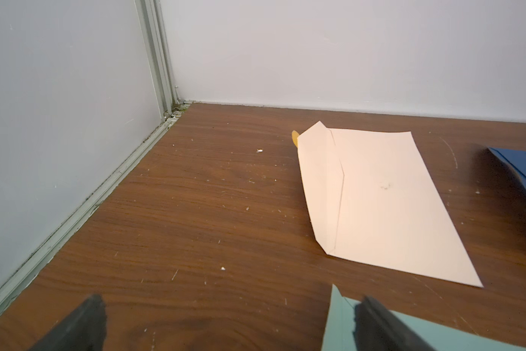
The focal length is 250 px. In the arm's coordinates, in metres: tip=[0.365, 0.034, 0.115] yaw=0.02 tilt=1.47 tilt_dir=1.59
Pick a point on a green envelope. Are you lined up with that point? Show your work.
Green envelope: at (463, 348)
Going straight down, the gripper lands: below the picture
Offset right in the picture ≈ 0.149 m
Offset up in the picture ≈ 0.023 m
Picture right, in the arm's axes = (cos(yaw), sin(yaw)) = (cos(0.02), sin(0.02)) = (1.000, 0.020)
Picture up, in the arm's axes = (-sin(yaw), cos(yaw)) = (-0.020, 1.000)
Move = offset right × picture right + offset up × picture up = 0.149 × (1.000, 0.020) + 0.023 × (-0.020, 1.000) = (0.149, 0.026) m
Goal = tip + move = (0.365, 0.034) + (0.149, 0.026) = (0.514, 0.060) m
Length of the move = √(0.149² + 0.026²) = 0.151 m
Lined up (within 0.02 m)? 0.151 ≥ 0.02, so no
